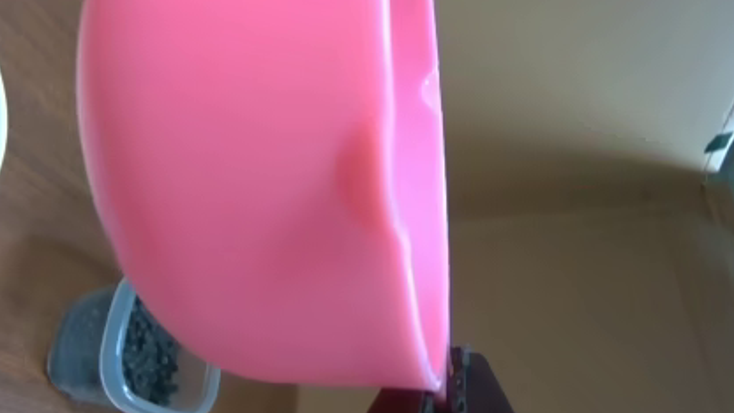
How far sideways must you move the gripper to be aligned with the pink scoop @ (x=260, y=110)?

Just about 2.1 centimeters left.

